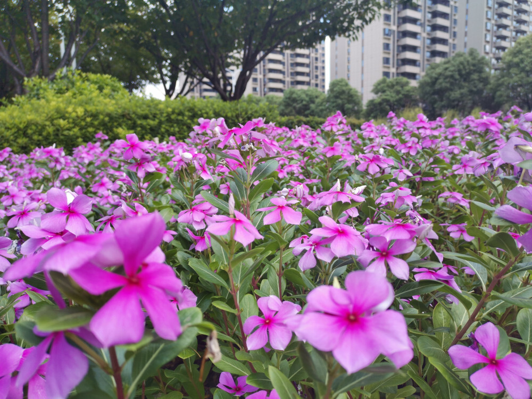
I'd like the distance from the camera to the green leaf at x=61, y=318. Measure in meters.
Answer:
The camera is 0.133 m from the green leaf at x=61, y=318.
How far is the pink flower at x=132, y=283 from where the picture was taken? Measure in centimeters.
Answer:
13.4 cm or so.
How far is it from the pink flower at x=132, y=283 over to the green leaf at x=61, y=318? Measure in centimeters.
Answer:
I get 2.7 cm.
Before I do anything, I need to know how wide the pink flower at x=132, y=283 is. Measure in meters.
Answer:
Probably around 0.044 m.
